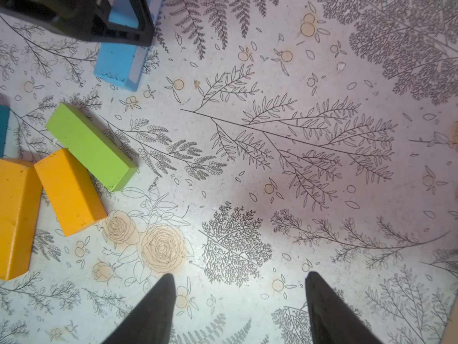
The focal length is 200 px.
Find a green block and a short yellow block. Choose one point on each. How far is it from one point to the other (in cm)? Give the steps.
Green block: pixel (112, 167), depth ≈ 15.5 cm
Short yellow block: pixel (63, 174), depth ≈ 15.6 cm
Offset across the image ≈ 4.0 cm
Depth offset = 15.6 - 15.5 = 0.1 cm
Straight-line distance = √(offset across the image² + depth offset²) = √(4.0² + 0.1²) = 4.0 cm
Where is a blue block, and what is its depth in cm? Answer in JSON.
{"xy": [118, 69], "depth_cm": 15.0}
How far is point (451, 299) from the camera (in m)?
0.148
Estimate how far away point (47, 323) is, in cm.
17.7
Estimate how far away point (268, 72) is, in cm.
15.6
